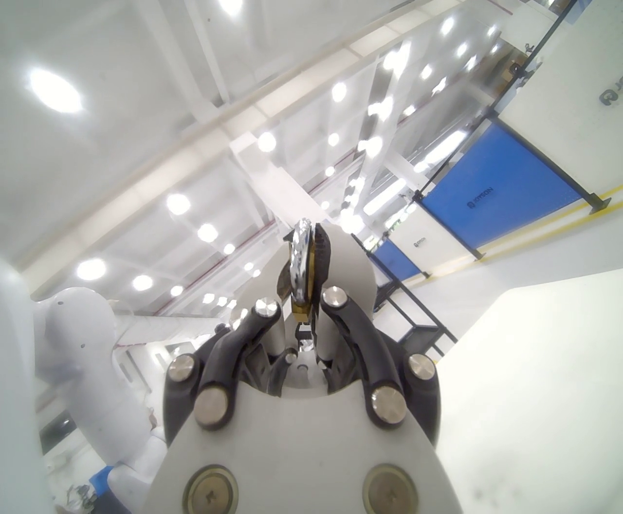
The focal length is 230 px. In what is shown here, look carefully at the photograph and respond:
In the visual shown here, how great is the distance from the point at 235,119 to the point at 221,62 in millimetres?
558

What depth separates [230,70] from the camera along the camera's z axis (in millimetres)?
2482

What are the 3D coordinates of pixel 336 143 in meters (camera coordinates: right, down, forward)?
(0.489, -1.840, 4.242)

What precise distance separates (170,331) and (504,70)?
8555 millimetres

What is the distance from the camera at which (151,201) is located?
2.403 metres

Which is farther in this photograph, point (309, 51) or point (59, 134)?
point (309, 51)

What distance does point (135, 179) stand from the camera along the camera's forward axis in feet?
8.068

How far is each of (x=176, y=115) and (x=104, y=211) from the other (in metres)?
1.277

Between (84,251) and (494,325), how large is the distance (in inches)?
127.58

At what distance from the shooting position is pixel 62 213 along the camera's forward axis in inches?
92.20

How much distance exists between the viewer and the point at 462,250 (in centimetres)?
310.3

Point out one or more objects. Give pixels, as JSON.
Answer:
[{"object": "padlock", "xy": [301, 272]}]

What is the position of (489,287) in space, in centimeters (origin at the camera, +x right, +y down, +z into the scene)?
(167.5, 39.8, 211.0)

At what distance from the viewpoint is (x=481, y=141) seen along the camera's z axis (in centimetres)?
206.3

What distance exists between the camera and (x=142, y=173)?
2468mm

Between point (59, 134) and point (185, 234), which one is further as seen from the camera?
point (185, 234)

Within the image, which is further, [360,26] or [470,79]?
[470,79]

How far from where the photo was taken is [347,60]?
2749 millimetres
